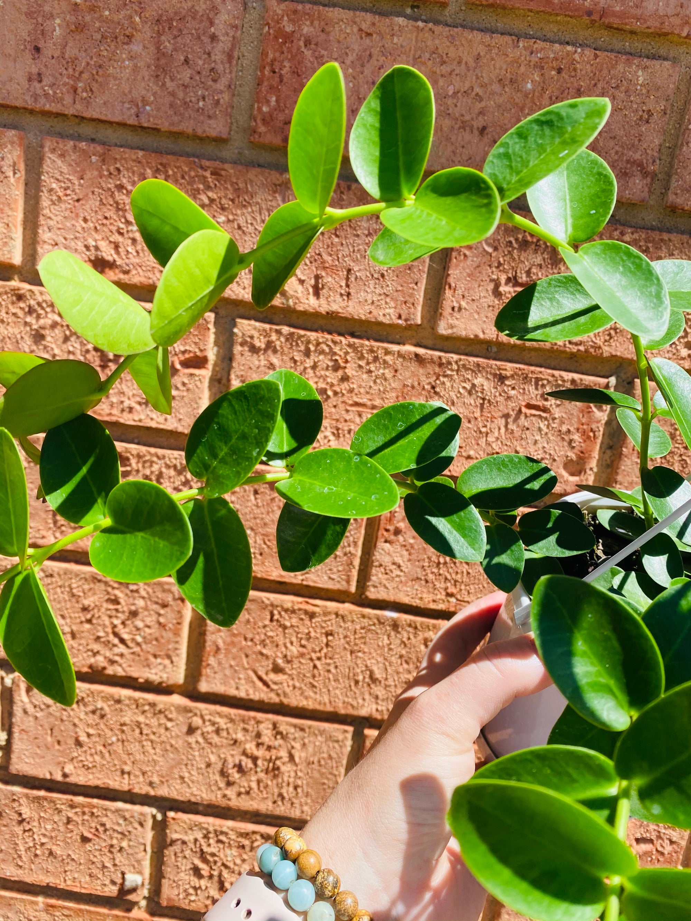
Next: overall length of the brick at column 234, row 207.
Best guess, 24 cm.
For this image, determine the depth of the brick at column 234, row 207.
Close to 52 cm.
